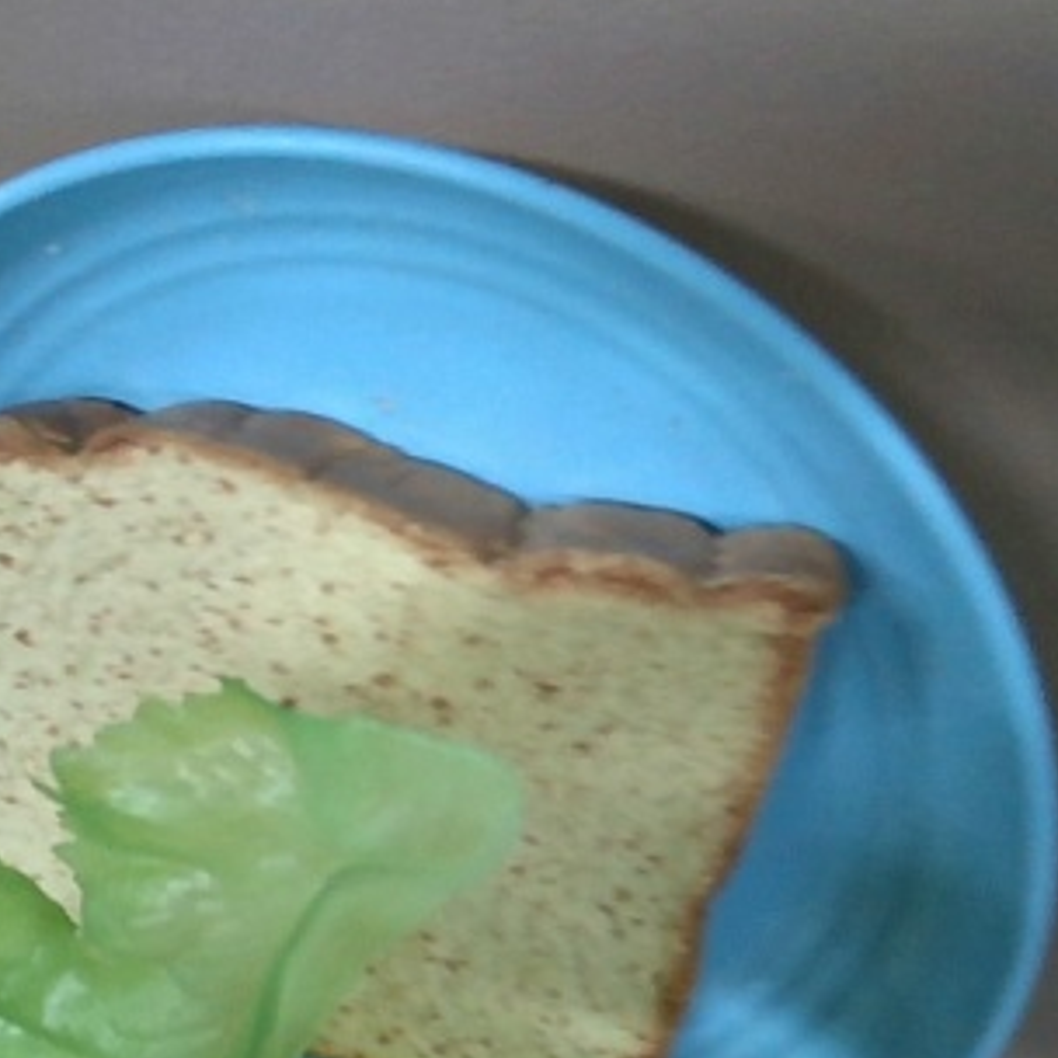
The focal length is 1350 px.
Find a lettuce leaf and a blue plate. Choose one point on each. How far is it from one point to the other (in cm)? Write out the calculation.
Lettuce leaf: at (259, 843), depth ≈ 13.8 cm
Blue plate: at (440, 297), depth ≈ 16.8 cm
Offset in the image plane ≈ 6.8 cm
Depth offset = 16.8 − 13.8 = 3.0 cm
Straight-line distance = √(offset in the image plane² + depth offset²) = √(6.8² + 3.0²) = 7.4 cm
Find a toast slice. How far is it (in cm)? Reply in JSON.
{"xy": [92, 558], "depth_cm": 19.1}
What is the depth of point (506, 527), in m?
0.178
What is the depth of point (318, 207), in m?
0.164
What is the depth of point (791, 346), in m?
0.146
